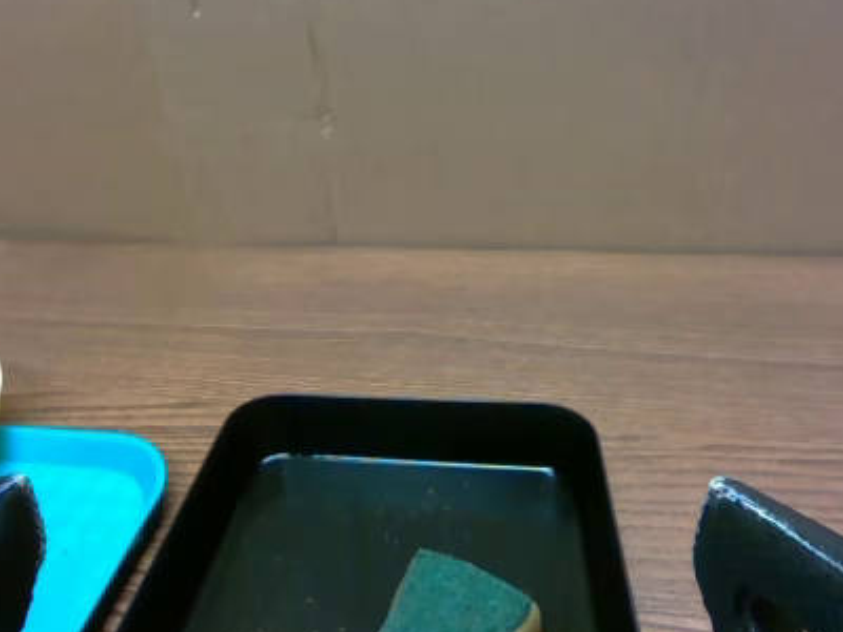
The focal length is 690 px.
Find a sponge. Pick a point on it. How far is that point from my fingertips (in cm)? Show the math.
Where the fingertips would meet: pixel (363, 514), depth ≈ 9.5 cm
Sponge: pixel (456, 609), depth ≈ 25.6 cm
Forward = object depth - fingertip depth = 25.6 - 9.5 = 16.1 cm
Right of the fingertips ≈ 3.5 cm
Down from the fingertips ≈ 9.6 cm
Distance = √(forward² + right² + down²) = √(16.1² + 3.5² + 9.6²) = 19.1 cm
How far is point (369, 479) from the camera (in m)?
0.363
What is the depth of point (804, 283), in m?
0.526
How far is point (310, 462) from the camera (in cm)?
37.8
